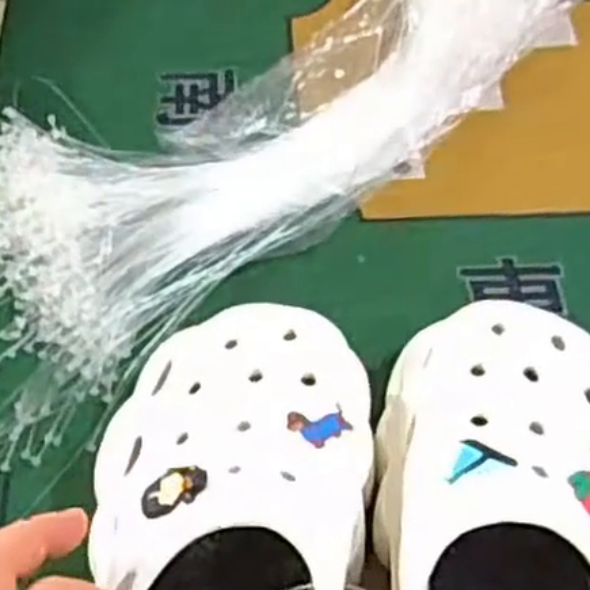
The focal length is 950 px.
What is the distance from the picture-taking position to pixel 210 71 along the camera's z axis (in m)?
0.636

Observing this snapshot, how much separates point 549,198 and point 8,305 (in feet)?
1.034

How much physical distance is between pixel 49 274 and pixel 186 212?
0.084 m

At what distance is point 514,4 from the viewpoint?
0.644 meters

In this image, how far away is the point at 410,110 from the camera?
592 mm

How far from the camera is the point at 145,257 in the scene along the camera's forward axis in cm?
51.5

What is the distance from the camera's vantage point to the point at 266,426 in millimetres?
388

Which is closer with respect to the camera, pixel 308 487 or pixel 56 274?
pixel 308 487

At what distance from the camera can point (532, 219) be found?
0.568 meters

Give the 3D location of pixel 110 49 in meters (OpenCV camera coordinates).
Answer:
(-0.124, -0.165, 0.635)

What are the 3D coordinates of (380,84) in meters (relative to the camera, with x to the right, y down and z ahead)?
(0.051, -0.128, 0.594)

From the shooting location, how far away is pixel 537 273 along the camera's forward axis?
546 millimetres

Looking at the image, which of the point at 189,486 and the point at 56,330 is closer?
the point at 189,486

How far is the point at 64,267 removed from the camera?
511 millimetres

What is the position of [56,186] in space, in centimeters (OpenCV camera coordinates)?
(-13.5, -6.2, 53.1)

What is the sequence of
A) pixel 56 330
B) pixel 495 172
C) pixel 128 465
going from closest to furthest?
pixel 128 465
pixel 56 330
pixel 495 172

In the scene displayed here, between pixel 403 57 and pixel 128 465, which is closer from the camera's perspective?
pixel 128 465

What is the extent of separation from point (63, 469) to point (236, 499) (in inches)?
5.50

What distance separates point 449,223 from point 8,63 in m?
0.305

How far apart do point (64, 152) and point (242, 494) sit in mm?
266

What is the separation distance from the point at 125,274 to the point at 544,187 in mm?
251

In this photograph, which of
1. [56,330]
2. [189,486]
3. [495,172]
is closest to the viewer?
[189,486]

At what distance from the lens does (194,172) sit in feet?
1.804
